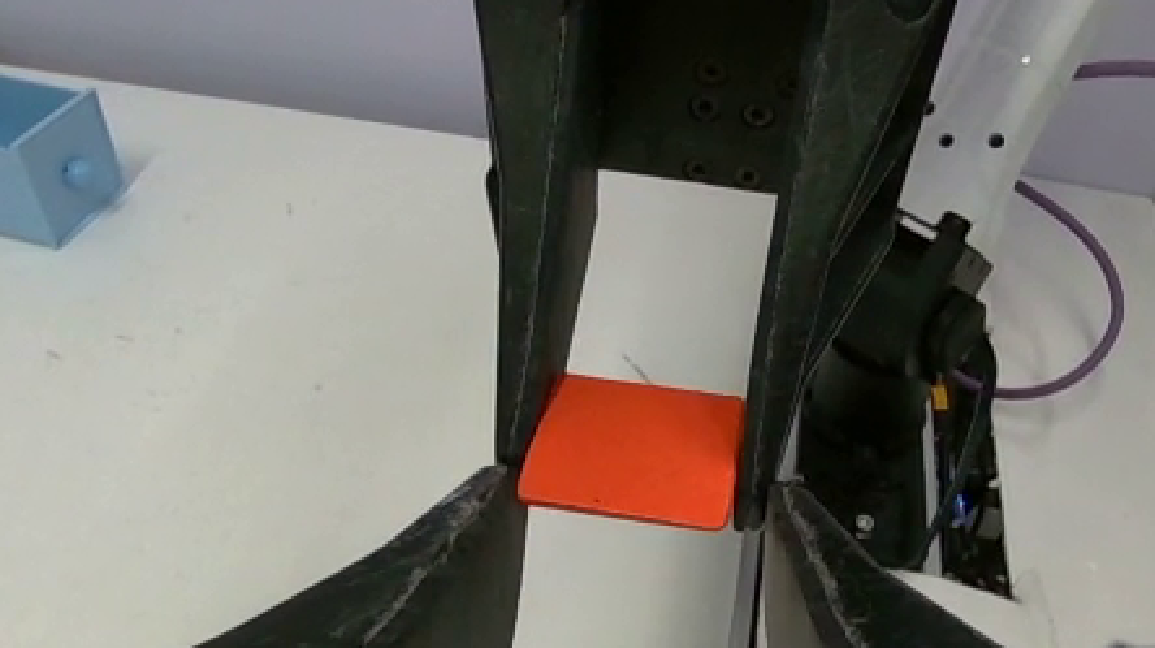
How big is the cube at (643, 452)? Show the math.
True span ≈ 2.9 cm
Edge pixels: (535, 437), (736, 465)
Span in pixels = √((736 - 535)² + (465 - 437)²) = 203 px
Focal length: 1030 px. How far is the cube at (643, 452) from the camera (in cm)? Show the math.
Distance from the camera = focal length × true span / span in pixels = 1030 × 2.9 / 203 = 14.7 cm
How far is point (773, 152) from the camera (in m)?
0.195
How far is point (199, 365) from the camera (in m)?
0.576
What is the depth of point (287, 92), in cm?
81.2
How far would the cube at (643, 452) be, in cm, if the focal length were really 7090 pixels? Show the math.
Distance from the camera = focal length × true span / span in pixels = 7090 × 2.9 / 203 = 101.3 cm
